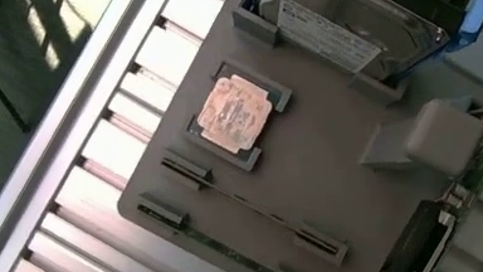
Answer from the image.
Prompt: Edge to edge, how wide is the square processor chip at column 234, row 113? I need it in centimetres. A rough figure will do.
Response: 4 cm

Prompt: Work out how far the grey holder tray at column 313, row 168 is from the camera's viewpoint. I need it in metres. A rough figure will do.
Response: 0.36 m

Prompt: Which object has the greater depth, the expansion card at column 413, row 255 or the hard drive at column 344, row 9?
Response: the expansion card

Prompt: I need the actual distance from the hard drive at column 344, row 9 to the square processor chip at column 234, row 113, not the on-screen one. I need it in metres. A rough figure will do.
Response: 0.13 m

